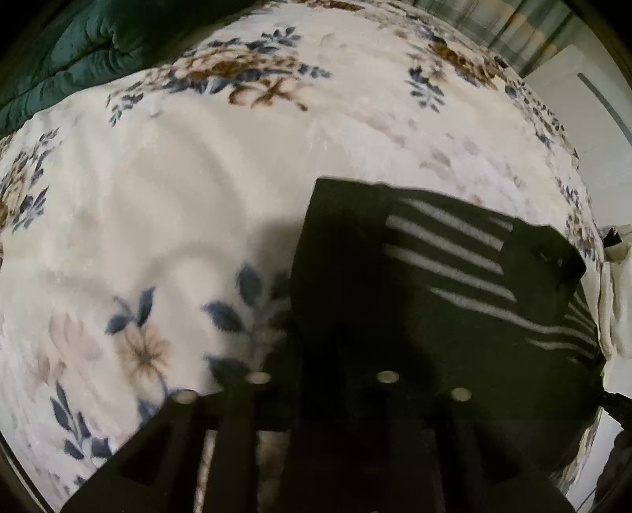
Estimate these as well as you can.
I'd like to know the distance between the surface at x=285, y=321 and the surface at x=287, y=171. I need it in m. It comes to 0.089 metres.
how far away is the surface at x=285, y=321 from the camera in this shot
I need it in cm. About 11.8 centimetres.
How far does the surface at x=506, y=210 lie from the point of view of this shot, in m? 0.176 metres from the camera.
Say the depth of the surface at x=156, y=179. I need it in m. Approximately 0.122 metres.
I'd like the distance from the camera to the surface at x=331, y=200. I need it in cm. Depth: 13.6 centimetres.
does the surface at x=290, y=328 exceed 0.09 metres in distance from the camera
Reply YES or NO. YES.
